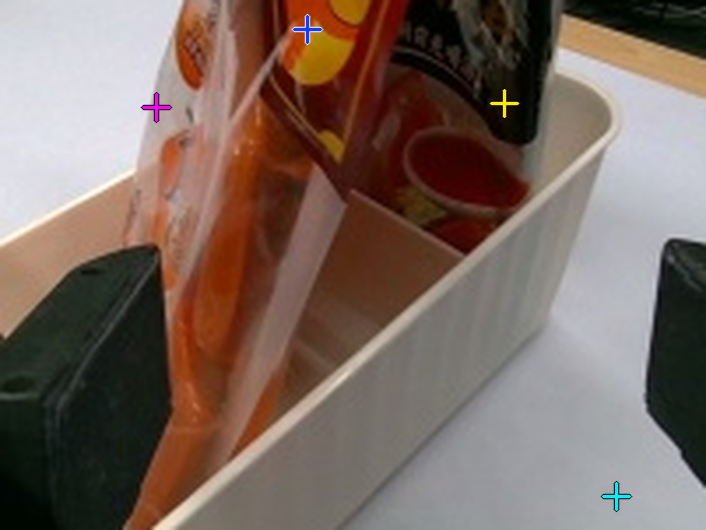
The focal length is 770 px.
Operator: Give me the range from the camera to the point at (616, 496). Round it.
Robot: 24 cm
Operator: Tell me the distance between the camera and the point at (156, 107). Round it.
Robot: 24 cm
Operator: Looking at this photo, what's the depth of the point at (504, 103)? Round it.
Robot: 20 cm
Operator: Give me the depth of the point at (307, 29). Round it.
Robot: 11 cm
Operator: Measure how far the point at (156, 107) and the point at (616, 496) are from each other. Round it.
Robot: 19 cm
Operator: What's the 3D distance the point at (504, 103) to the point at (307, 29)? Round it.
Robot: 11 cm
